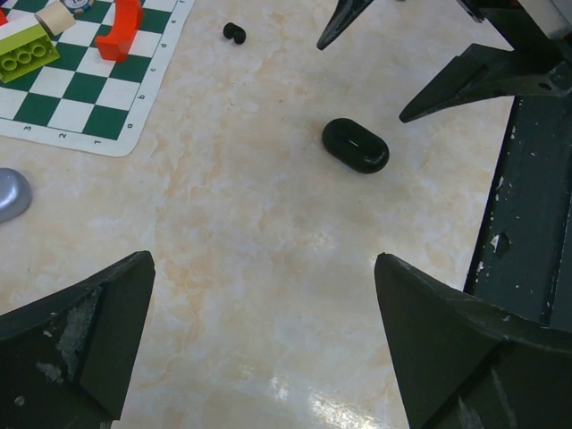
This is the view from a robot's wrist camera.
Prompt: depth of the spot at pixel (58, 385)
(Unit: millimetres) Use a full sentence.
Response: Relative to the camera, the spot at pixel (58, 385) sits at a depth of 79 mm.

Prompt: camera to the spot at pixel (432, 333) distance pls
(Unit: millimetres) Use a full sentence.
Response: The range from the camera to the spot at pixel (432, 333) is 101 mm.

Prompt: From the camera, how far is the spot at pixel (300, 271) (millimetres)? Use a full sentence.
Response: The camera is separated from the spot at pixel (300, 271) by 330 mm.

Prompt: Check whether the distance from the camera to the spot at pixel (436, 107) is below 100 mm. (Y/N)
Response: N

